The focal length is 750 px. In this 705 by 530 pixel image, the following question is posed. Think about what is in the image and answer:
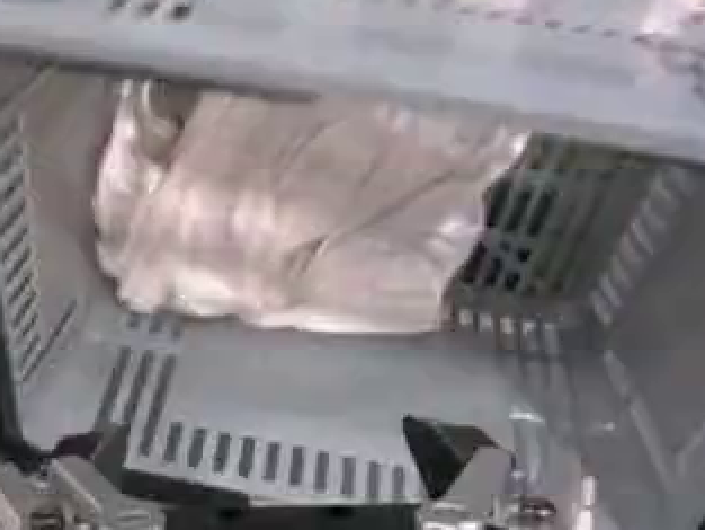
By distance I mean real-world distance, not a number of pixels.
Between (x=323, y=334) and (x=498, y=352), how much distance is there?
14.4cm

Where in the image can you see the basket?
(422, 62)

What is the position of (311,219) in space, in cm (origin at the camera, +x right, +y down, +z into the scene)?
(-3.3, -3.5, 57.6)

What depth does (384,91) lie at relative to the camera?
28.5 centimetres

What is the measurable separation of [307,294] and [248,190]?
0.340 feet

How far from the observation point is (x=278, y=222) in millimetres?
569

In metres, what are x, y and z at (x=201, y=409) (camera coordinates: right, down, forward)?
(-0.116, 0.110, 0.557)

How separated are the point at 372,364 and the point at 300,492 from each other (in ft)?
0.454

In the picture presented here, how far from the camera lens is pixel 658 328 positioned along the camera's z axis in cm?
53.1

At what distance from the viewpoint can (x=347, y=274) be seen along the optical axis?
0.603 m

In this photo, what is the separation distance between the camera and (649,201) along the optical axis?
0.571 m

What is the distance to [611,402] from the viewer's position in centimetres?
56.3

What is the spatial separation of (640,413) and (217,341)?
317mm

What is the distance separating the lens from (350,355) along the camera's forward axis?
616 mm

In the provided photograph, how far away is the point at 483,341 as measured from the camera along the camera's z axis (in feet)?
2.100
